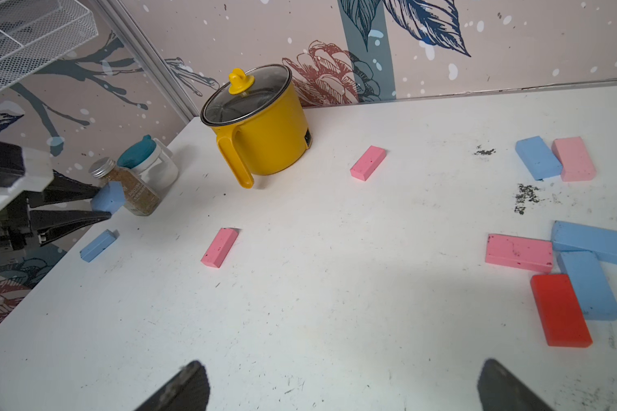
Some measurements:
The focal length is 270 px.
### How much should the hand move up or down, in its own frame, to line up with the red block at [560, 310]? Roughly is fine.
The gripper should go 10 centimeters down.

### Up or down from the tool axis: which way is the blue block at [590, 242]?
Move down.

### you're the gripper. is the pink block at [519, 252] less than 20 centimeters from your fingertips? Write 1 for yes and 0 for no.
0

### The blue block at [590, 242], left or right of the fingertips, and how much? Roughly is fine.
Approximately 25 centimeters right.

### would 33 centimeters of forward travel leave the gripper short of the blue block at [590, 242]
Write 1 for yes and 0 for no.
0

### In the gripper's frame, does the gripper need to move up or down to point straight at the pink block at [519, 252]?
Go down.

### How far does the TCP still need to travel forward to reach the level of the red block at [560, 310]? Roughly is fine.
The red block at [560, 310] is 13 centimeters ahead.

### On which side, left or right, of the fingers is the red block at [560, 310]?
The answer is right.

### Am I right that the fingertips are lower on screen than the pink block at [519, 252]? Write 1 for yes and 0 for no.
1.

